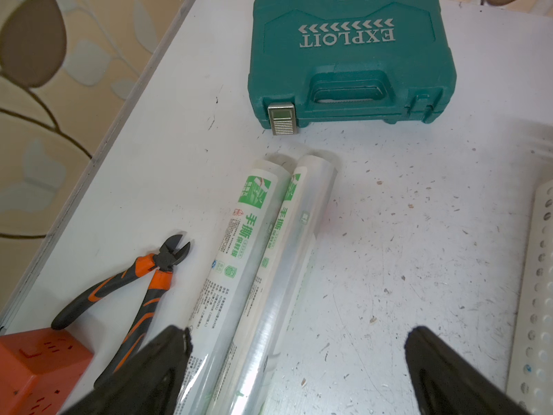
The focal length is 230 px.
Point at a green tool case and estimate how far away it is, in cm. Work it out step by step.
Pixel: (347, 59)
Endpoints: (250, 64), (453, 64)
Size in the image = 453 - 250 = 203 px
Actual size ≈ 23.8 cm
Depth = focal length × actual size / size in the image = 230 × 23.8 / 203 = 27.0 cm
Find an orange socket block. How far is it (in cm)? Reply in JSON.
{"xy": [22, 379], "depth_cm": 19.9}
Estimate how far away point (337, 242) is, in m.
0.27
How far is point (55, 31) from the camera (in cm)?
29.3
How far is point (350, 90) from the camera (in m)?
0.29
